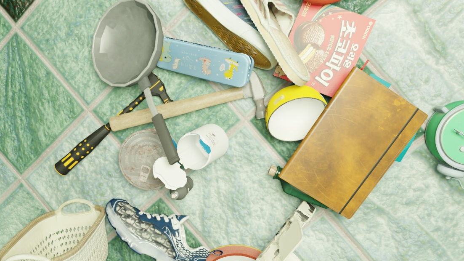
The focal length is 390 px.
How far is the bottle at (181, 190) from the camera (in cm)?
80.1
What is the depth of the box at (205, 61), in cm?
75.4
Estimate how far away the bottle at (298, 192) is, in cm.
77.2
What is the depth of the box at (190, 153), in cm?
76.3
